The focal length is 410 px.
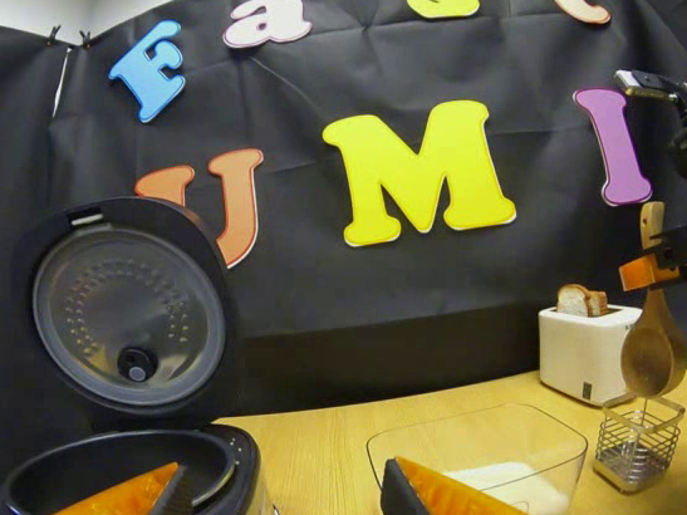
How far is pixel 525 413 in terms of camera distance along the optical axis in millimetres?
366

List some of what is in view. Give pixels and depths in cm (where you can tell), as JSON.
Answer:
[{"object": "clear rice bowl", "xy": [484, 461]}, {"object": "white toaster", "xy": [587, 351], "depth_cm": 52.9}, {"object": "wooden spoon", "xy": [653, 348]}, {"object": "wire chopstick holder", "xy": [637, 444]}]

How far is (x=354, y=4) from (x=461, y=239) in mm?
695

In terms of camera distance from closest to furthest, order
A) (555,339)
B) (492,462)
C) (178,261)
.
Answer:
(178,261)
(492,462)
(555,339)

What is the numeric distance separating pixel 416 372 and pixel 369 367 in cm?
9.5

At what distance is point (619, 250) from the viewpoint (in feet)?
2.22

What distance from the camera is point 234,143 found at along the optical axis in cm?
82.9

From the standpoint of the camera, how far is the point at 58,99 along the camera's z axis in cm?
87.6

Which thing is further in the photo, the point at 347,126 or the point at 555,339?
the point at 347,126

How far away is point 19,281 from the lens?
268 mm

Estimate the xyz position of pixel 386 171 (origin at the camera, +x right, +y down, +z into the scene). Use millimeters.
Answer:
(86, -192, 764)

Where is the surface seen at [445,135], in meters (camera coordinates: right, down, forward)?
(0.205, -0.277, 0.742)

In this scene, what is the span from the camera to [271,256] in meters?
0.79

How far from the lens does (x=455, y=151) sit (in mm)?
738

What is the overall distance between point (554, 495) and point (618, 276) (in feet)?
2.01

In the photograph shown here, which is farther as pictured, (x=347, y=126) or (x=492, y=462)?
(x=347, y=126)

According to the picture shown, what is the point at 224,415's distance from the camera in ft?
1.08

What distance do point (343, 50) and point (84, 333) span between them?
2.696ft
